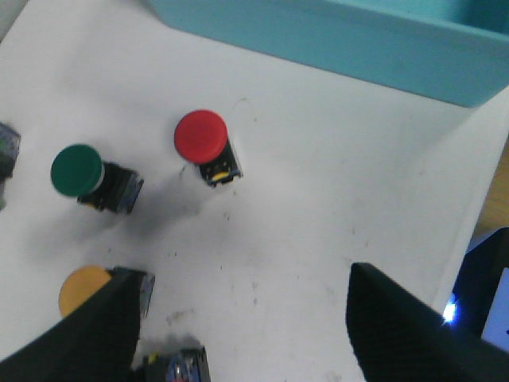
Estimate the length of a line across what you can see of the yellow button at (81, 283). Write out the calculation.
Real span ≈ 3.6 cm
Endpoints: (58, 304), (101, 267)
Span in pixels = √((101 - 58)² + (304 - 267)²) = 57 px
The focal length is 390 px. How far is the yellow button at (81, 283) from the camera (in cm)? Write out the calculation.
Depth = focal length · real span / span in pixels = 390 · 3.6 / 57 = 24.6 cm
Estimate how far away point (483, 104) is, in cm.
31.0
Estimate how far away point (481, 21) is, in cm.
32.4
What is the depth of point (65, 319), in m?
0.080
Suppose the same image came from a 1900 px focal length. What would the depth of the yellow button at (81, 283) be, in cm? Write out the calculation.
Depth = focal length · real span / span in pixels = 1900 · 3.6 / 57 = 120.0 cm
